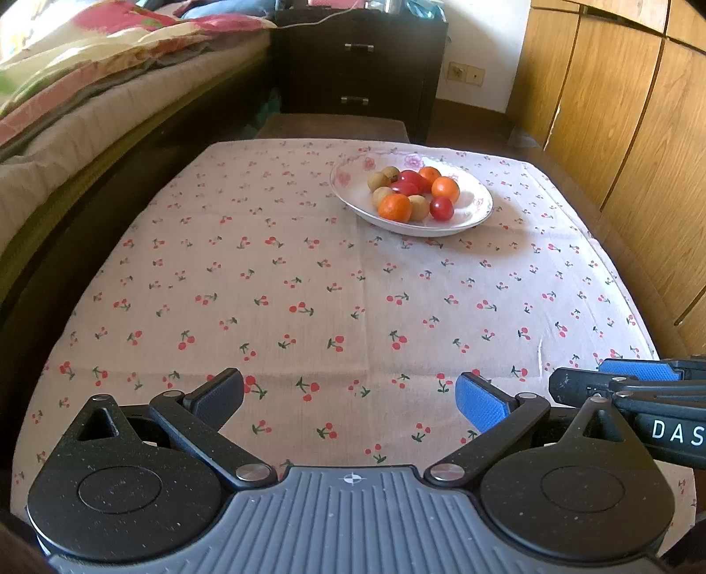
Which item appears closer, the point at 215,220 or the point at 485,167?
the point at 215,220

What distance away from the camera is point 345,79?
3.031ft

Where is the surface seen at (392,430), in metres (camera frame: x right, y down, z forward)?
(0.025, 0.083, 0.197)

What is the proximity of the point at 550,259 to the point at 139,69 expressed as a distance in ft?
1.972

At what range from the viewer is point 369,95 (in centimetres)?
96.8

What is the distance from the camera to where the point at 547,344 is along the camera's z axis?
0.249 m

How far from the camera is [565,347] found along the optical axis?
0.811 ft

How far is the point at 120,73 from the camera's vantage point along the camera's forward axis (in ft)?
0.908

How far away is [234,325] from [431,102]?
107.8 cm

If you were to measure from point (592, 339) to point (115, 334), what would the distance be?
423 millimetres

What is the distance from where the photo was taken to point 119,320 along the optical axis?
226 mm

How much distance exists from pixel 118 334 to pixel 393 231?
277 millimetres

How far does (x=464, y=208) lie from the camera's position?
1.180 feet

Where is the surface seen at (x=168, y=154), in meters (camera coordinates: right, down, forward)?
(-0.276, -0.216, 0.405)

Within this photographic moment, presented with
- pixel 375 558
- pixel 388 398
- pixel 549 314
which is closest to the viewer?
pixel 375 558

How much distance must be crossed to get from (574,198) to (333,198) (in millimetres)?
929

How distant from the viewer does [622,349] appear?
24.5cm

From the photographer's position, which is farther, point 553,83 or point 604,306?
point 553,83

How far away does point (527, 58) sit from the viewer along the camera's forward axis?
992 millimetres

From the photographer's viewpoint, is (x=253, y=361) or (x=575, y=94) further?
(x=575, y=94)

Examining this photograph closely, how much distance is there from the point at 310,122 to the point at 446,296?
1.564ft

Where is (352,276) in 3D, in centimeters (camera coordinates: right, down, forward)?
(0.0, -2.0, 28.8)

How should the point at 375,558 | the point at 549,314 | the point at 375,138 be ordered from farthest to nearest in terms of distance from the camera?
the point at 375,138 > the point at 549,314 > the point at 375,558
